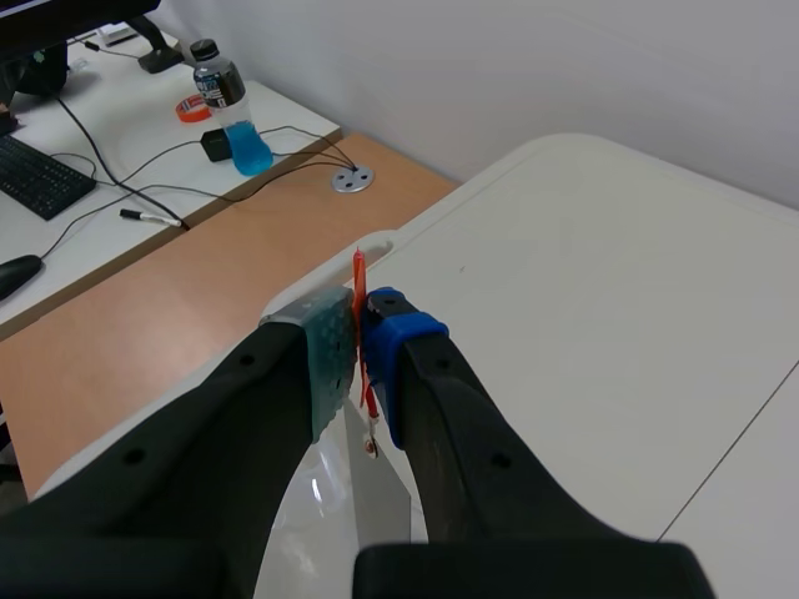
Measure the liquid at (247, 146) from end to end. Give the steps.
True size ≈ 9.2 cm
Endpoints: (236, 123), (260, 173)
Size in the image = sqrt((260 - 236)^2 + (173 - 123)^2) = 55 px
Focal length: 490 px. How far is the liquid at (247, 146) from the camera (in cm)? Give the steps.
Depth = focal length * true size / size in the image = 490 * 9.2 / 55 = 82.0 cm
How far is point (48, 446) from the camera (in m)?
0.593
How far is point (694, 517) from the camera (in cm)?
24.6
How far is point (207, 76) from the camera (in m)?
0.752
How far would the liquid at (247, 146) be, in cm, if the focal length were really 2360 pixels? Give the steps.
Depth = focal length * true size / size in the image = 2360 * 9.2 / 55 = 394.8 cm
